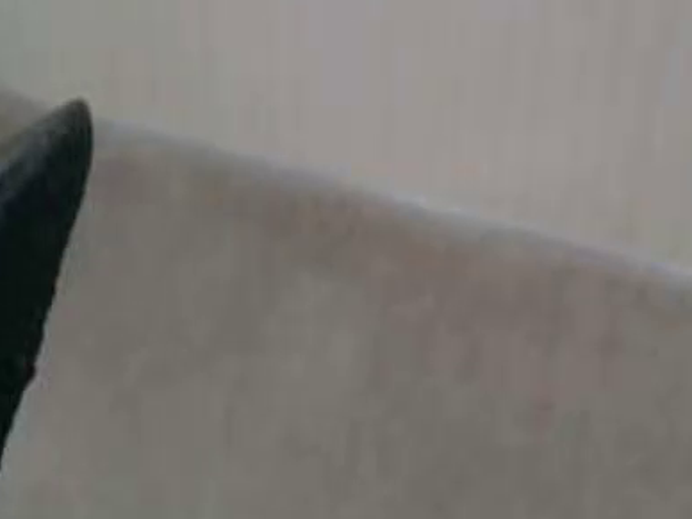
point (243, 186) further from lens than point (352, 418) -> yep
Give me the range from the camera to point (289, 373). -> As far as I can tell, point (289, 373) is 0.738 m from the camera.
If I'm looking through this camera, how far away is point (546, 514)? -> The distance from the camera to point (546, 514) comes out to 0.649 m.
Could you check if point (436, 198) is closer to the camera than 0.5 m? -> nope
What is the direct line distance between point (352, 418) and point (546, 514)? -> Between point (352, 418) and point (546, 514), the distance is 0.160 m.
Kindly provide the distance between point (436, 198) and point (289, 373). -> The 3D distance between point (436, 198) and point (289, 373) comes to 0.217 m.
